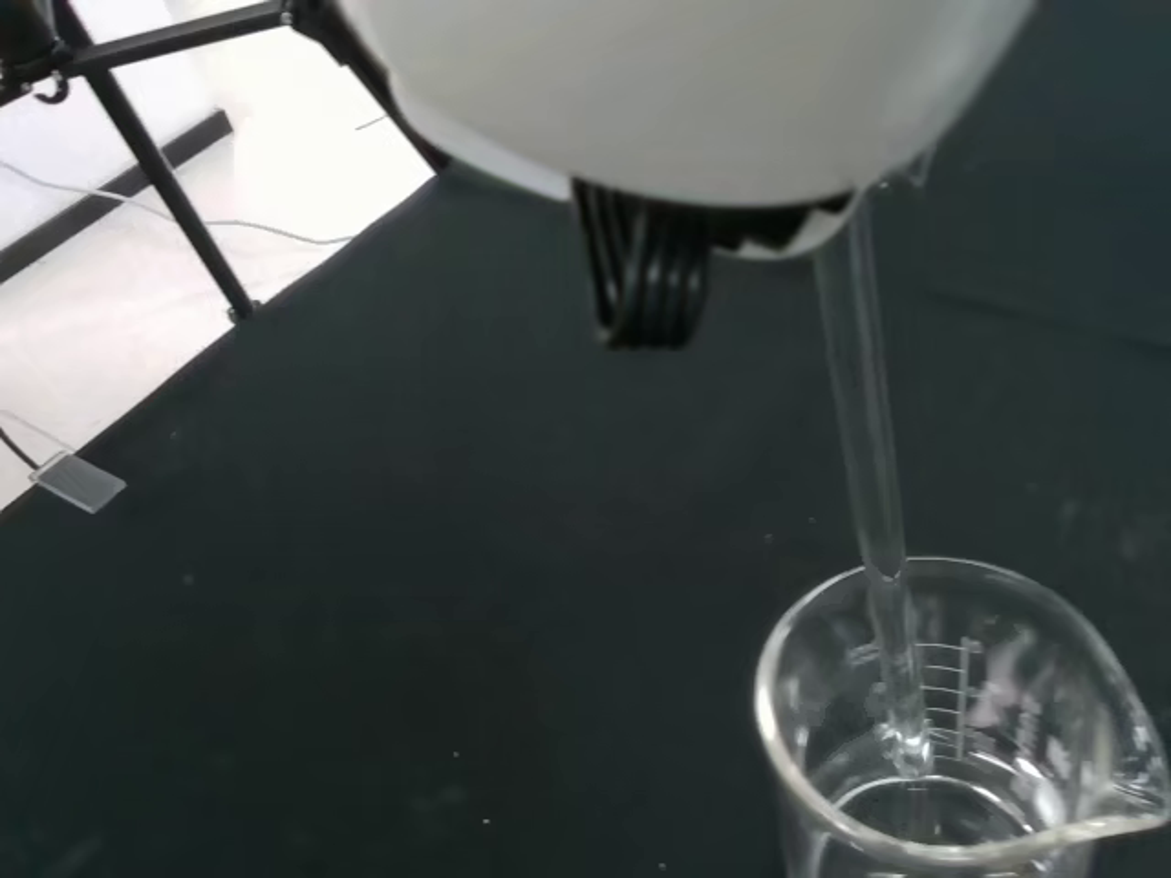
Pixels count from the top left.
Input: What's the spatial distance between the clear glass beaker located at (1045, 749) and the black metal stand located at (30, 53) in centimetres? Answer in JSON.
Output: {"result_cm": 60.0}
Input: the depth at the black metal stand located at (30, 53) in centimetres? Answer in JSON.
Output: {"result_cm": 60.1}
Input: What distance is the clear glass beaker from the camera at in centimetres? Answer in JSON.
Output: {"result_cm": 24.5}
